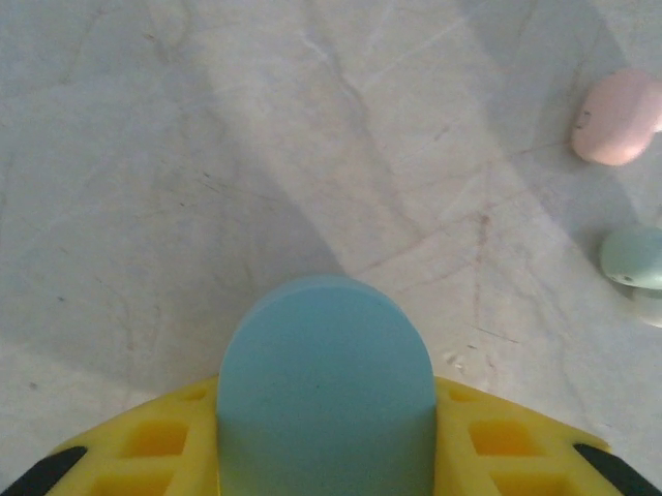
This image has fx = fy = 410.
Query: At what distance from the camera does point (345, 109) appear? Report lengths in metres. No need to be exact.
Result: approximately 0.09 metres
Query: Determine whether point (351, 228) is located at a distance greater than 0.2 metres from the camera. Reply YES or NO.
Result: NO
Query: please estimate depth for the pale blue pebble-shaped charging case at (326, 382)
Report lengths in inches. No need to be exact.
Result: approximately 3 inches
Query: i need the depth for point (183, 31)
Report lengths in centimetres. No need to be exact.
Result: approximately 9 centimetres
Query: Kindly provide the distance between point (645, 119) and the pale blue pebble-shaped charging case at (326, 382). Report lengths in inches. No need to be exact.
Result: approximately 3 inches
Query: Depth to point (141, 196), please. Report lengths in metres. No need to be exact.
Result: approximately 0.09 metres
